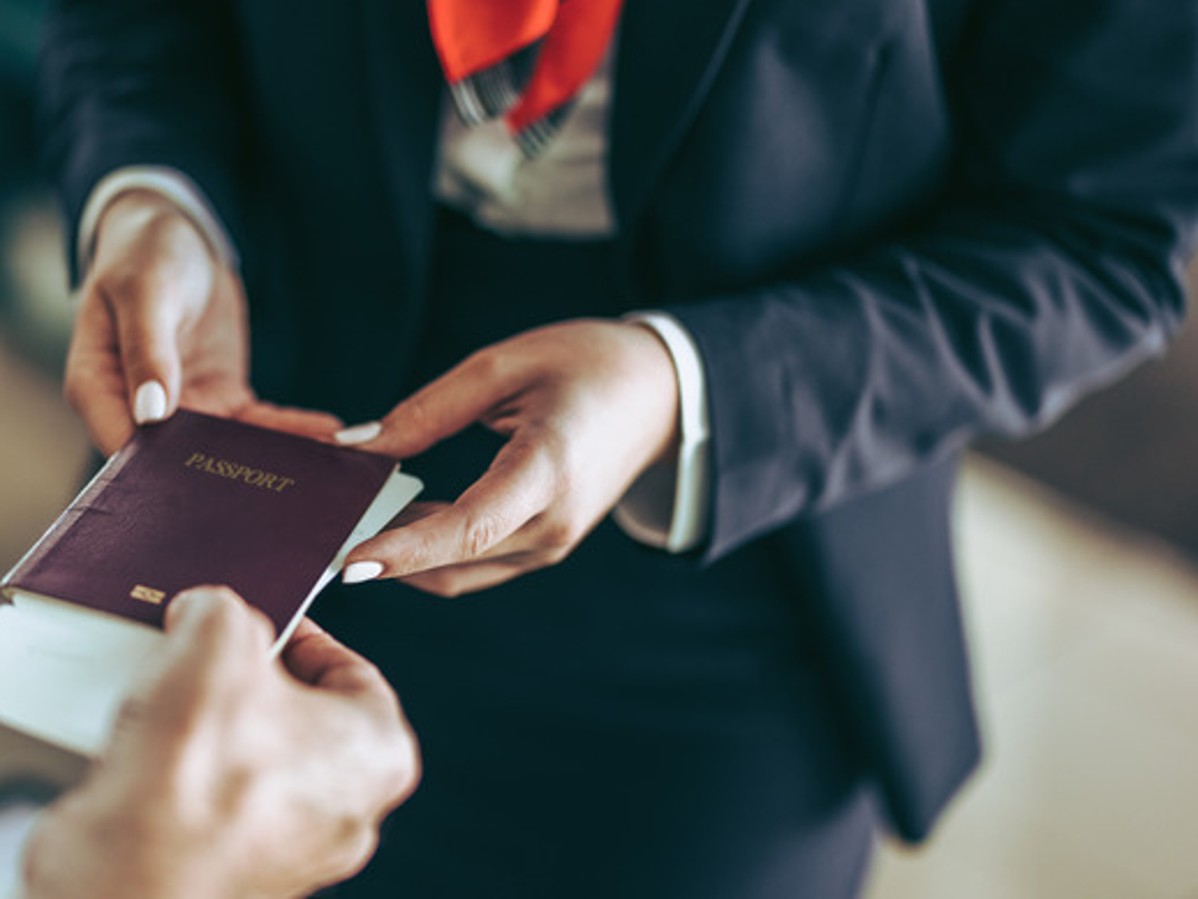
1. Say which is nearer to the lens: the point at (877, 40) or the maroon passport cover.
The maroon passport cover
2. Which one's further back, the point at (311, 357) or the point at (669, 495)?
The point at (311, 357)
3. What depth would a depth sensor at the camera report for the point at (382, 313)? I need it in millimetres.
864 millimetres
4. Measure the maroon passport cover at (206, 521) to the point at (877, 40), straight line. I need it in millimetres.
318 millimetres
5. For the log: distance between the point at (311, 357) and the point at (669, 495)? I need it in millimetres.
199 millimetres
